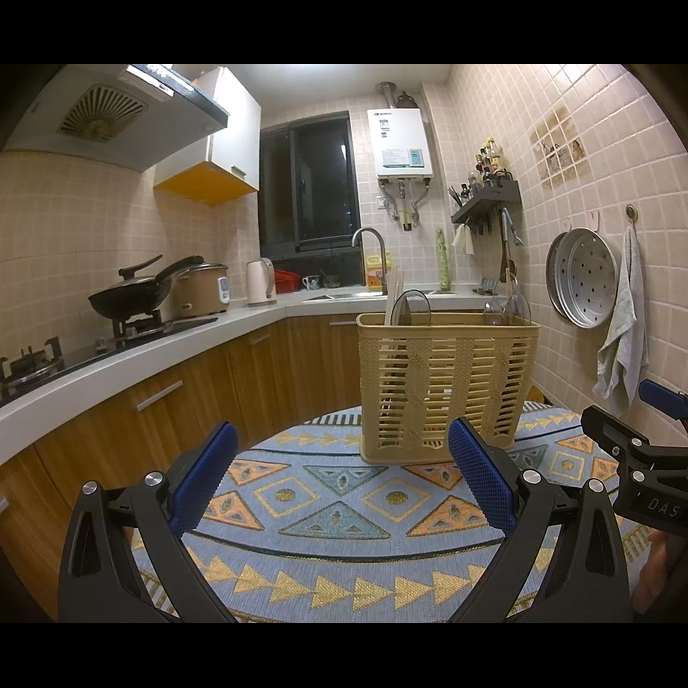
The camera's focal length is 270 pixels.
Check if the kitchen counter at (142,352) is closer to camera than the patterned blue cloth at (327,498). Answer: Nope.
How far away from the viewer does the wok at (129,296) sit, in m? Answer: 0.562 m.
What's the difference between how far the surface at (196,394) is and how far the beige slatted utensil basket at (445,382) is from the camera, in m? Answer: 0.336 m.
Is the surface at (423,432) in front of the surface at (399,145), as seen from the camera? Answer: Yep.
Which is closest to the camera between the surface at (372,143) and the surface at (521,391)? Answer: The surface at (521,391).
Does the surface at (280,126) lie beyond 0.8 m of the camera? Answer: Yep.
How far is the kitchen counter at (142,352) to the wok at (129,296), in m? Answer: 0.335 m.
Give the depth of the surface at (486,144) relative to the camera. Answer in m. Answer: 0.806 m.
